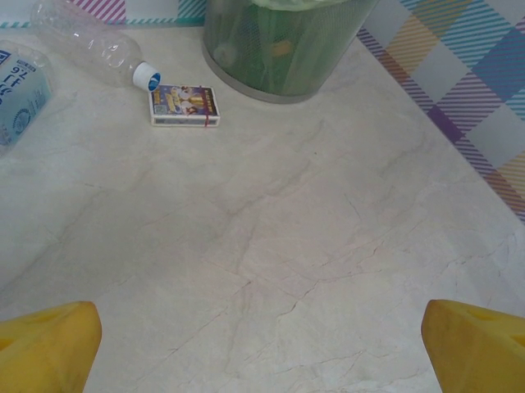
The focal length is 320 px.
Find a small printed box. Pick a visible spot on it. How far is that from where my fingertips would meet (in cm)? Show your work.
Where the fingertips would meet: at (260, 319), depth ≈ 9.3 cm
Small printed box: at (184, 107), depth ≈ 41.6 cm
Forward = object depth - fingertip depth = 41.6 - 9.3 = 32.3 cm
Right of the fingertips ≈ -9.5 cm
Down from the fingertips ≈ -15.2 cm
Distance = sqrt(forward^2 + right^2 + down^2) = sqrt(32.3^2 + (-9.5)^2 + (-15.2)^2) = 36.9 cm
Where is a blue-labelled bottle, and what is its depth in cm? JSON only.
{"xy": [17, 90], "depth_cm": 31.5}
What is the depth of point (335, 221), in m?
0.417
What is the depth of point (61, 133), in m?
0.365
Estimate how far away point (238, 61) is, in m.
0.451
